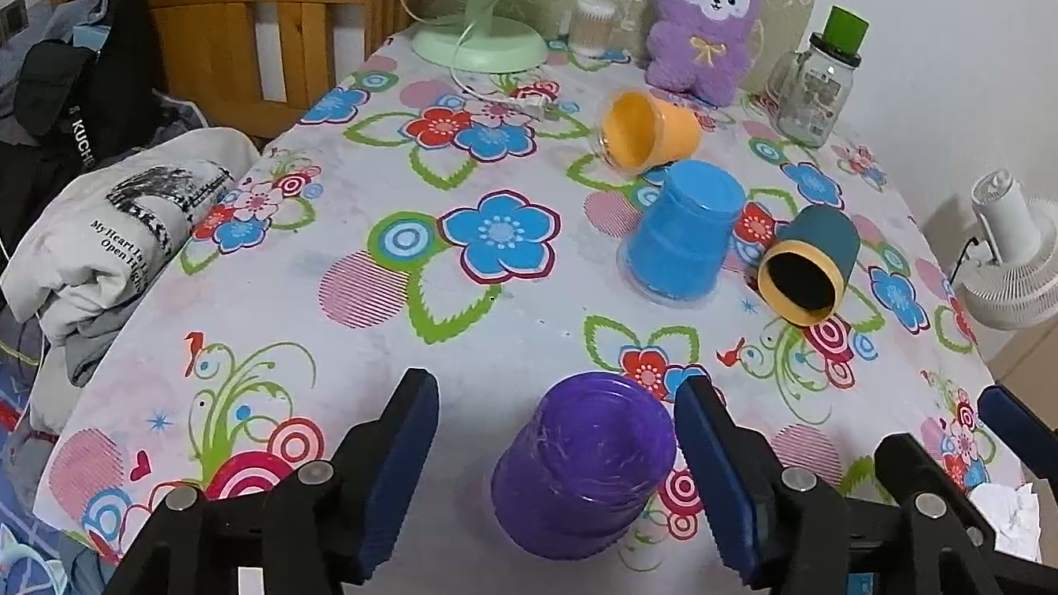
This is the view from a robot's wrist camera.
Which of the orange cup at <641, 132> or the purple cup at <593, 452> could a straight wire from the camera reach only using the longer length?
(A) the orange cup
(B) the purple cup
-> (A)
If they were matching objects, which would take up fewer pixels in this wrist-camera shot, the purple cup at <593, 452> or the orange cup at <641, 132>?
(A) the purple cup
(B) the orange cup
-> (B)
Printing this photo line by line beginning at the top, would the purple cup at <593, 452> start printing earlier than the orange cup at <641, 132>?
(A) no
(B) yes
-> (A)
